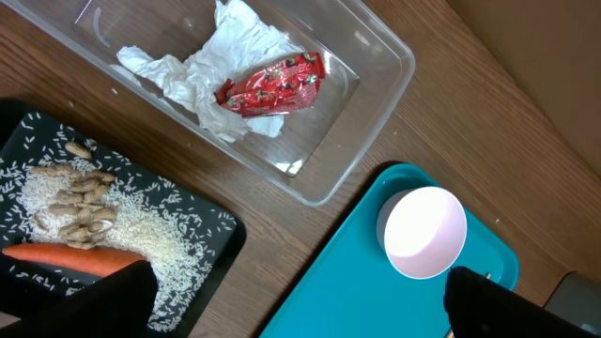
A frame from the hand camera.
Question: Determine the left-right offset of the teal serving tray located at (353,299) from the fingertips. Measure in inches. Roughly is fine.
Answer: 3 in to the right, more or less.

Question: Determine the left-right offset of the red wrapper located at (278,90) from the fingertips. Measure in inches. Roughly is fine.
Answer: 1 in to the left, more or less.

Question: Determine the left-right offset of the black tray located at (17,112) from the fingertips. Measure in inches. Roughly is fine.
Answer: 11 in to the left, more or less.

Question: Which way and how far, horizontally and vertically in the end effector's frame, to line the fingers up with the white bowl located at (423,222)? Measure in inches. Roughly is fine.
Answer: Shift 7 in to the right and 7 in down.

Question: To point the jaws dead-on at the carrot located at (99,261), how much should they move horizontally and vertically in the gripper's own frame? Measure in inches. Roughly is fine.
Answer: The in-plane displacement from the gripper axis to the carrot located at (99,261) amounts to 9 in to the left and 6 in down.

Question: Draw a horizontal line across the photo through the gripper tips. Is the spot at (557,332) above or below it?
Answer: In the photo, the spot at (557,332) is below the gripper tips.

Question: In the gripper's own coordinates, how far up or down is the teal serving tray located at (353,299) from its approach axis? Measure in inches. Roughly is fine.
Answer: Move the gripper 11 in down.

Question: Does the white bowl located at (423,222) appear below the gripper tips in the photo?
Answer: No.

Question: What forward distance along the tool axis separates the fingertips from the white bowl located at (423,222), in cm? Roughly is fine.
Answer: It's 27 cm.

